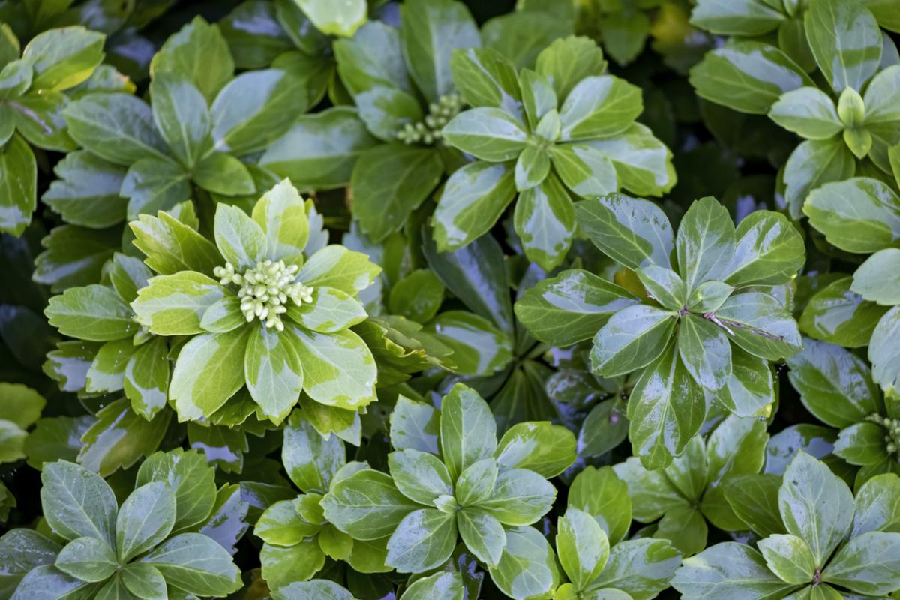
The light green leaf near <815, 505> — how wide is it in reality?
a. 6.7 centimeters
b. 3.2 centimeters
c. 1.5 centimeters
b. 3.2 centimeters
Which of the light green leaf near <815, 505> and the green leaf near <747, 76> is at the front, depth-wise?
a. the green leaf
b. the light green leaf
b. the light green leaf
Measure the width of the green leaf near <747, 76> from the image.
a. 3.6 centimeters
b. 6.8 centimeters
a. 3.6 centimeters
teleop here, will the rosette of leaves near <678, 313> fit between the pads at 5.7 centimeters open?
a. Yes
b. No
b. No
How much length does the flower bud cluster near <265, 289> have?
a. 6.9 centimeters
b. 4.3 centimeters
c. 1.7 centimeters
d. 2.7 centimeters
b. 4.3 centimeters
How far would I have to move to get from the light green leaf near <815, 505> to the flower bud cluster near <265, 289> in a straight line?
a. 59.3 centimeters
b. 38.7 centimeters
c. 25.2 centimeters
c. 25.2 centimeters
